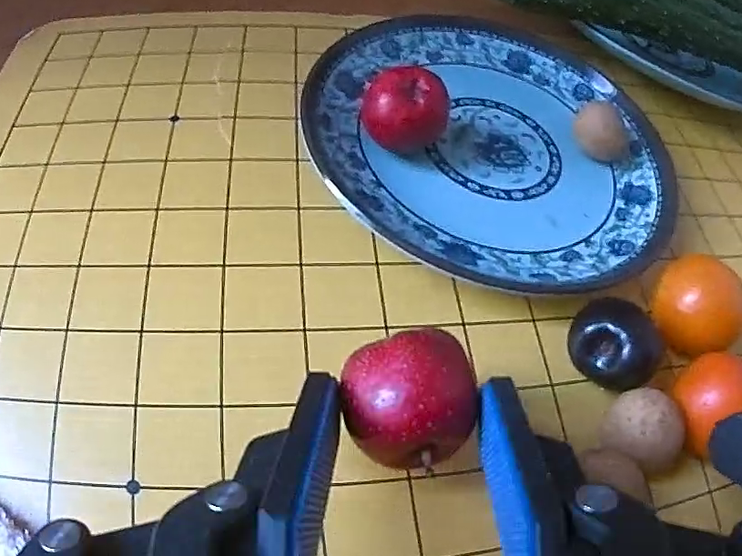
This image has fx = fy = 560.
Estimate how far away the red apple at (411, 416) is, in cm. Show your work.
Real size ≈ 2.9 cm
Edges: (403, 332), (416, 466)
Size in the image = √((416 − 403)² + (466 − 332)²) = 135 px
Distance = focal length × real size / size in the image = 560 × 2.9 / 135 = 12.0 cm
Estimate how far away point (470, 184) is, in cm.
19.6
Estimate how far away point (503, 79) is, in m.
0.240
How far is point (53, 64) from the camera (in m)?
0.204
